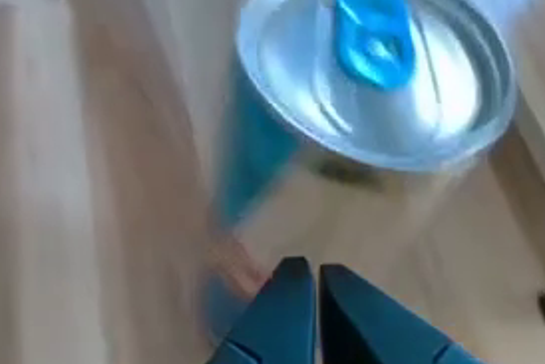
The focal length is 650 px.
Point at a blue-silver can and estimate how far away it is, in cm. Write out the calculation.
Location: (372, 96)
Edge pixels: (238, 13), (366, 198)
Size in pixels = √((366 − 238)² + (198 − 13)²) = 225 px
Physical size ≈ 4.0 cm
Distance = focal length × physical size / size in pixels = 650 × 4.0 / 225 = 11.6 cm
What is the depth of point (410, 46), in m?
0.117
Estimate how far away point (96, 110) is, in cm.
26.5
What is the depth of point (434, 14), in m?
0.122
